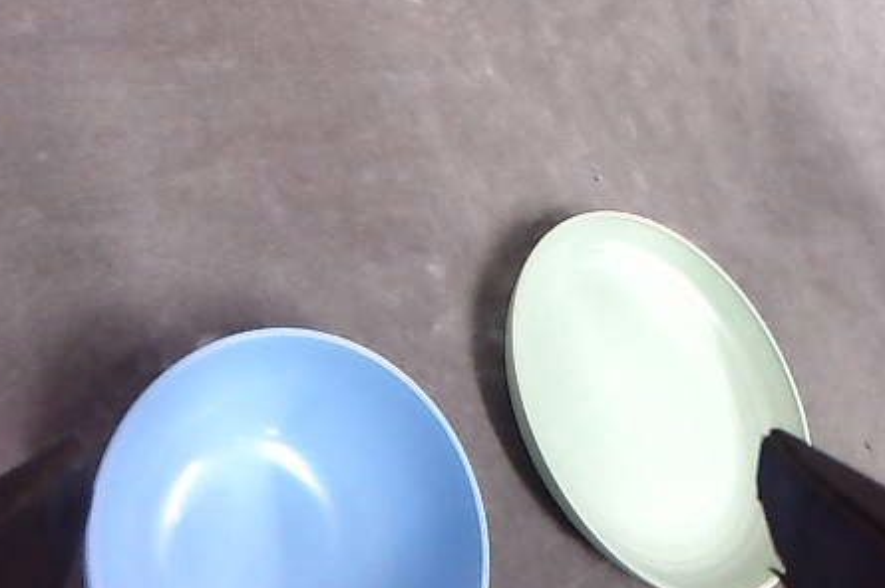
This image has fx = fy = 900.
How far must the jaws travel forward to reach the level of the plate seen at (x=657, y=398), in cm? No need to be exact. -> It's 31cm.
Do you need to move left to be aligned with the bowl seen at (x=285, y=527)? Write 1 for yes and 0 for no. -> 1
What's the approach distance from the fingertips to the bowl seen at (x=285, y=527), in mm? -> Roughly 172mm.
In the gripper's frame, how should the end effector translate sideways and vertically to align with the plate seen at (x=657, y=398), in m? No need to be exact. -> Move 0.12m right and 0.17m down.
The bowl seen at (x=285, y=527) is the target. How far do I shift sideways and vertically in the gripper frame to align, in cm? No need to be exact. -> Move the gripper 5cm left and 15cm down.
